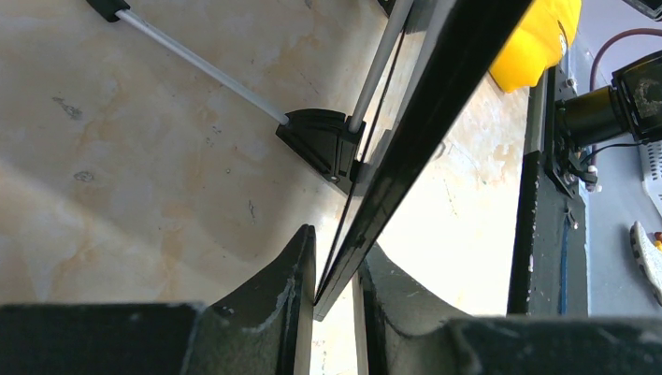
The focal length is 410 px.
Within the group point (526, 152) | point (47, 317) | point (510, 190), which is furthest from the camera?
point (526, 152)

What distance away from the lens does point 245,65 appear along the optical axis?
0.661 ft

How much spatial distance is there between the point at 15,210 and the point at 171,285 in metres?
0.057

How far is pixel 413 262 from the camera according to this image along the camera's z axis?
256 millimetres

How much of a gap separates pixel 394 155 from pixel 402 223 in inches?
7.87

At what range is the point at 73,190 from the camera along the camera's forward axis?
0.460 ft

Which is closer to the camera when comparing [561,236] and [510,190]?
[510,190]

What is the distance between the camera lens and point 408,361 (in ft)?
0.157

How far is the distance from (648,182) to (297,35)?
0.801 metres

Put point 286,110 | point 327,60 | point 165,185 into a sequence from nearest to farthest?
point 165,185, point 286,110, point 327,60

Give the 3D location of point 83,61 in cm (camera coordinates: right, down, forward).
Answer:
(-9.4, -4.8, 15.2)

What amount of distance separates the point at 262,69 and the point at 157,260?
109mm

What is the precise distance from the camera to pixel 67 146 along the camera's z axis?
0.466 feet

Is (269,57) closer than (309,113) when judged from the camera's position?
No

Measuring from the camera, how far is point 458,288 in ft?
0.926

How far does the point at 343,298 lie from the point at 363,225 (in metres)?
0.139

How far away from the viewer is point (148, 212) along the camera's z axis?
155mm

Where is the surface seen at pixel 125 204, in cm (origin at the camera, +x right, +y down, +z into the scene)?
(-7.7, 0.6, 15.1)

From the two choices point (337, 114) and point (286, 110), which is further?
point (286, 110)

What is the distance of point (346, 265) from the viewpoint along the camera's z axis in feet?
0.318

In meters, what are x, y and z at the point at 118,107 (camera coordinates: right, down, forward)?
(-0.083, -0.031, 0.157)

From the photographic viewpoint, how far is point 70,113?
0.476 ft

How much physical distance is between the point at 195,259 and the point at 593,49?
81.0 cm
